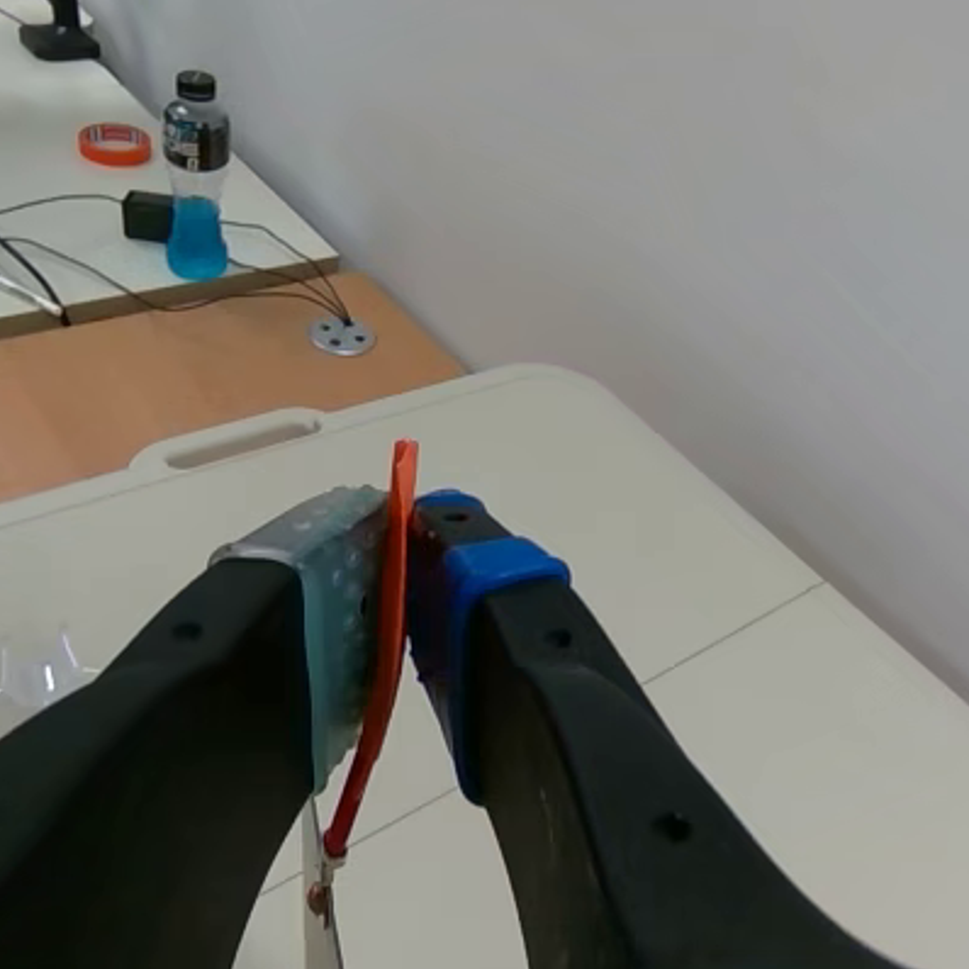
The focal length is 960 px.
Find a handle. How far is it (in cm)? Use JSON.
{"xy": [232, 439], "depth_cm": 60.9}
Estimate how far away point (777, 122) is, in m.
0.678
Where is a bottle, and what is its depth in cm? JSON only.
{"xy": [195, 132], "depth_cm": 97.3}
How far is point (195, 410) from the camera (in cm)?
94.1
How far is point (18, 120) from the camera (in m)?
1.261
